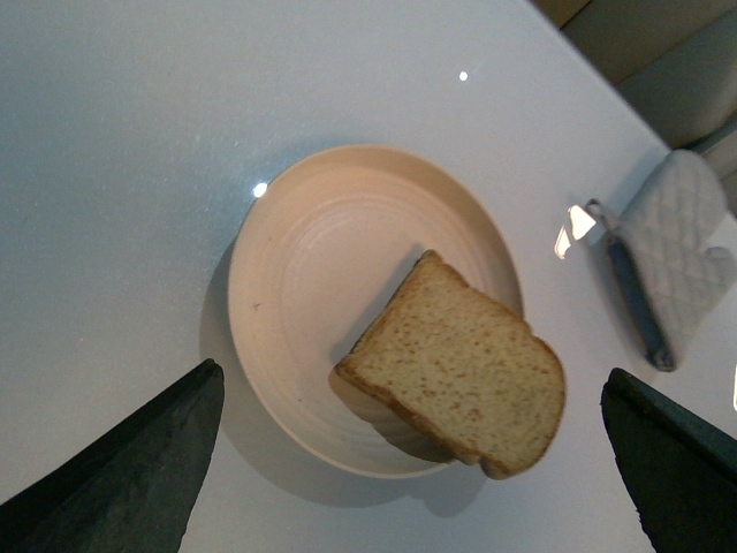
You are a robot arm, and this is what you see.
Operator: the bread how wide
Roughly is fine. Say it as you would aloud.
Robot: Fourteen centimetres
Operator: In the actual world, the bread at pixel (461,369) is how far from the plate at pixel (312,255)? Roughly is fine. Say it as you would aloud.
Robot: Thirteen centimetres
